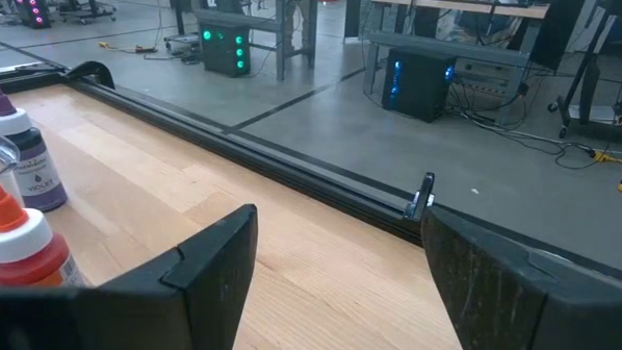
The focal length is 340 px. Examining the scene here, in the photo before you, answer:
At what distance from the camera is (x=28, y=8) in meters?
4.892

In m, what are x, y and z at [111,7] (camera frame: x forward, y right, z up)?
(5.435, -3.306, 2.769)

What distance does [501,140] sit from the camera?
2478 millimetres

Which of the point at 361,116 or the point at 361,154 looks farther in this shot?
the point at 361,116

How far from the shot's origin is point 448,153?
2249 mm

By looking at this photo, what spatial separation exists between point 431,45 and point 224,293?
106.28 inches

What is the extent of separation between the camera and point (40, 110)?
51.5 cm

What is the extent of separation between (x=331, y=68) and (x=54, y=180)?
3602 millimetres

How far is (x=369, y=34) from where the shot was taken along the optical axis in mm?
2704

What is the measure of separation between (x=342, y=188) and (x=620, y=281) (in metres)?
1.668

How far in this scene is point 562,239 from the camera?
5.284 ft

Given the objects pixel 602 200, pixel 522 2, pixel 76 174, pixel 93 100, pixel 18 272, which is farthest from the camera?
pixel 522 2

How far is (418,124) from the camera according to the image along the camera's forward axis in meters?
2.604

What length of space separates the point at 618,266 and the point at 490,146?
42.59 inches

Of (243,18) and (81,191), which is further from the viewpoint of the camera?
(243,18)

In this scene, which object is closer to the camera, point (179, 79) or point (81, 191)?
point (81, 191)

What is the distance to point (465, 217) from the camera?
171.5cm

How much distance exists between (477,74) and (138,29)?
14.754 feet

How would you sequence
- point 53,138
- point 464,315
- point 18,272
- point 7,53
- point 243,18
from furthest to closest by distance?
point 7,53 → point 243,18 → point 53,138 → point 18,272 → point 464,315

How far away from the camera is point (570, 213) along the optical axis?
1.782 meters

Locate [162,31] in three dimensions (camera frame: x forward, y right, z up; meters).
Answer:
(4.575, -2.058, 1.986)

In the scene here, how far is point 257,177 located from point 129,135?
21.2 centimetres

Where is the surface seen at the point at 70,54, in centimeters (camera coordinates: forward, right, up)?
(396.3, -291.1, 145.1)
